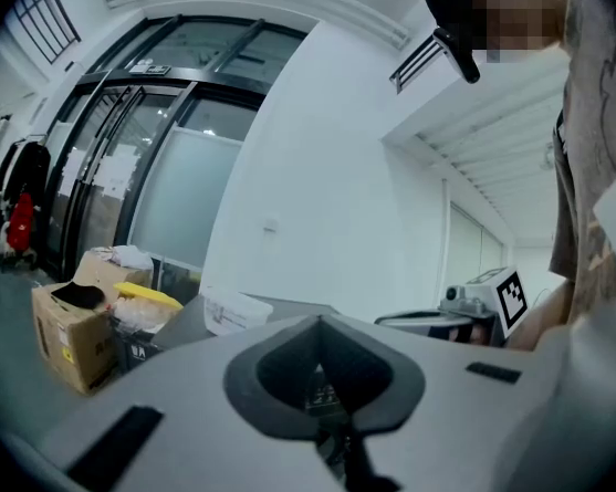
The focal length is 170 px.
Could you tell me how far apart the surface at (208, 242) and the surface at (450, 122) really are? 2.61 meters.
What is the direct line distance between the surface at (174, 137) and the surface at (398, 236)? 2.44 meters.
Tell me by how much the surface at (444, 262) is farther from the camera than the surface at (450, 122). 0.56 meters.
